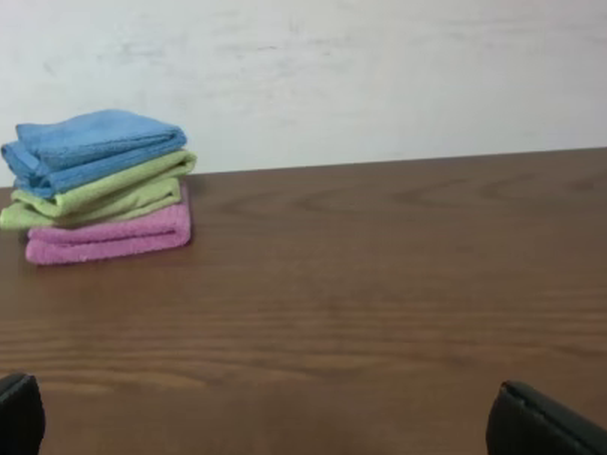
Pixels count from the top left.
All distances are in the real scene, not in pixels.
Between the point at (192, 252) and the point at (74, 328), what's the distance? Tell me briefly.
=> Estimated: 13.2 cm.
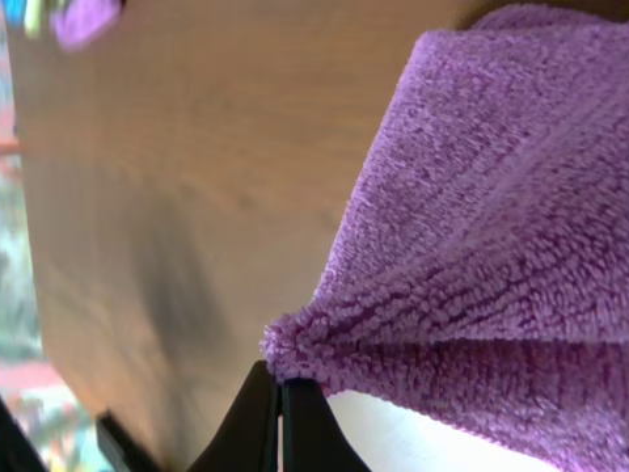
Between the point at (121, 26) and the point at (110, 370), what's the distance? Tell me briefly.
=> Estimated: 46.0 cm.
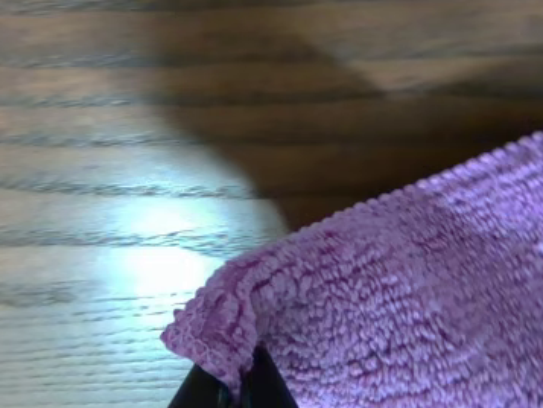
Between the point at (476, 172) and the point at (397, 337), what's the distance? Tell me briefly.
=> Estimated: 4.5 cm.
